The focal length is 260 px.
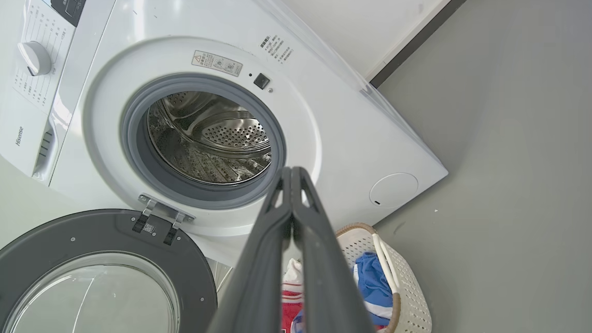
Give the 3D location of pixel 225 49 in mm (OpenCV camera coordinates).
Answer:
(-116, -191, 410)

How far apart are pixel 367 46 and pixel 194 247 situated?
0.912m

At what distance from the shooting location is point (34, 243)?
454 mm

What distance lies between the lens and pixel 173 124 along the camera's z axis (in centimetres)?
90.2

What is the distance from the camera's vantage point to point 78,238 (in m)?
0.495

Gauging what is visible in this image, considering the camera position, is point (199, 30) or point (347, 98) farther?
point (347, 98)

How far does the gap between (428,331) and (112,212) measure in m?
0.678

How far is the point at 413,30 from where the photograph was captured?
94.2cm

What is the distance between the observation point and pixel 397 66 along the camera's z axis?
101.9cm

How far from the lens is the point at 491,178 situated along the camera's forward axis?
543 millimetres

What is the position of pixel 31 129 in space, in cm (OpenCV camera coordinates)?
(-52.7, -7.2, 47.3)

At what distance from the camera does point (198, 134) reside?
0.932 m

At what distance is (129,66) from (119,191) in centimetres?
31.1

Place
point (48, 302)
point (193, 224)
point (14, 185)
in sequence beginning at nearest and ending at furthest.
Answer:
point (48, 302)
point (193, 224)
point (14, 185)

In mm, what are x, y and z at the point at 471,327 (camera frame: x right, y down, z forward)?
(303, 279, 445)

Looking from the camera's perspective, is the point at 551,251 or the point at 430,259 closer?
the point at 551,251

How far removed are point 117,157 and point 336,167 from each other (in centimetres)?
47.6

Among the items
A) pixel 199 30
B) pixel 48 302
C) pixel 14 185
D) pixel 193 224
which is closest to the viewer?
pixel 199 30

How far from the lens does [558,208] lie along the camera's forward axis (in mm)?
430

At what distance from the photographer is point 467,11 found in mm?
856

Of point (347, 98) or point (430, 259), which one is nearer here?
point (347, 98)

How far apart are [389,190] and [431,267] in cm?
18.3

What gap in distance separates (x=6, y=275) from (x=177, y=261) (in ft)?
0.975
